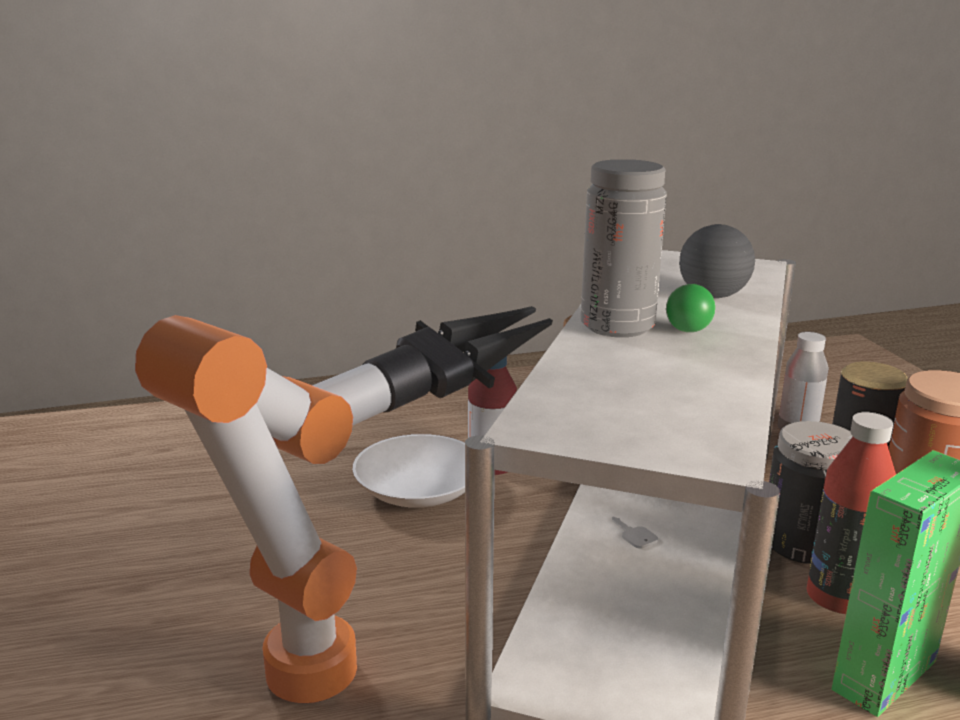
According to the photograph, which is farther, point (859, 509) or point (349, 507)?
point (349, 507)

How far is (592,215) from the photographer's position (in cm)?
71.3

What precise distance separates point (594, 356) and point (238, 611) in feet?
1.217

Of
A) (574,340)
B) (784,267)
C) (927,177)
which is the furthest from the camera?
(927,177)

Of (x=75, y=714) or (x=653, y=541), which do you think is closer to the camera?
(x=75, y=714)

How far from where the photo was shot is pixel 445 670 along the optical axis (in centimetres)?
70.8

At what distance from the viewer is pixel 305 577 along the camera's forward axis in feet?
2.073

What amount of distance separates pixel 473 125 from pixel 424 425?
2.261 meters

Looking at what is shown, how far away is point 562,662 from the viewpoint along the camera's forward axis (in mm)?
692

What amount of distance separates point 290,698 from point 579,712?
21.1 cm

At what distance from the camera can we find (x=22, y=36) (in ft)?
8.765

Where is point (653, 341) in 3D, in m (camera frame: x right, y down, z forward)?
(0.140, -0.015, 0.733)

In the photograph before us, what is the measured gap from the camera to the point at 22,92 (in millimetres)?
2725

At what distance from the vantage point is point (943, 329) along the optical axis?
3.837 metres

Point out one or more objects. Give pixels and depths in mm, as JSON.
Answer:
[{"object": "box", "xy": [901, 583], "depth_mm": 623}, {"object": "key", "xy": [636, 535], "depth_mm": 845}]

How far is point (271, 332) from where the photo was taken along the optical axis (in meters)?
3.232

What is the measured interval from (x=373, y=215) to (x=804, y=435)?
2.515 m

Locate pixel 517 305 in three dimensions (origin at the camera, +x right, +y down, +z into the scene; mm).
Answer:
(143, -208, 3484)
